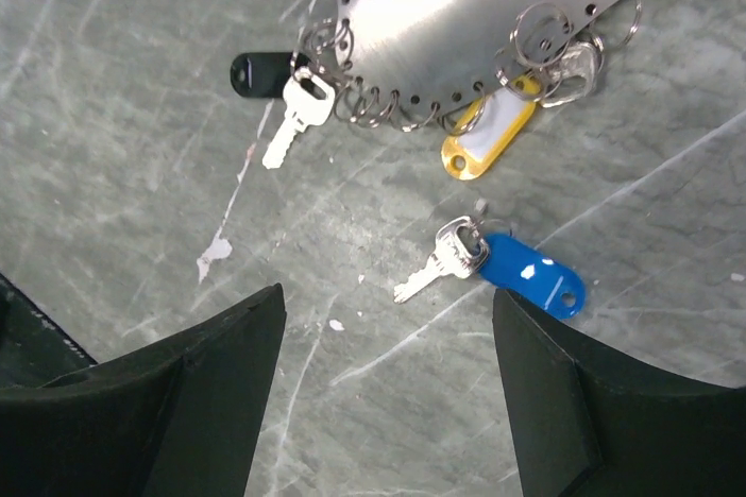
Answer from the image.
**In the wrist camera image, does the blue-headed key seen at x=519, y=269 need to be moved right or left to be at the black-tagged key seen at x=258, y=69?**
left

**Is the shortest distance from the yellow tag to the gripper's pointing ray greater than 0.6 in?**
yes

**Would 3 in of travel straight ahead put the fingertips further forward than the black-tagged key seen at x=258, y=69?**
no

